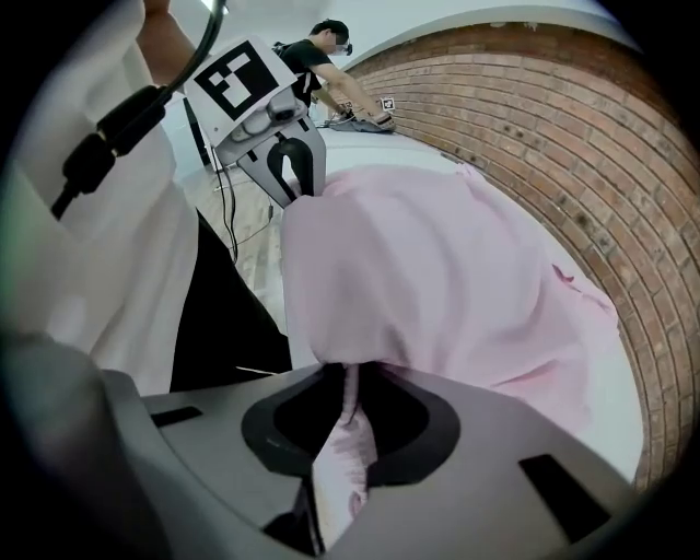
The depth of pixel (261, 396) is 58 mm.
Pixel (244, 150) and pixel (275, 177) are 43 mm apart.
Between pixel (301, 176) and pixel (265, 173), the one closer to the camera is pixel (265, 173).
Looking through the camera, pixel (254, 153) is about 121 mm away.
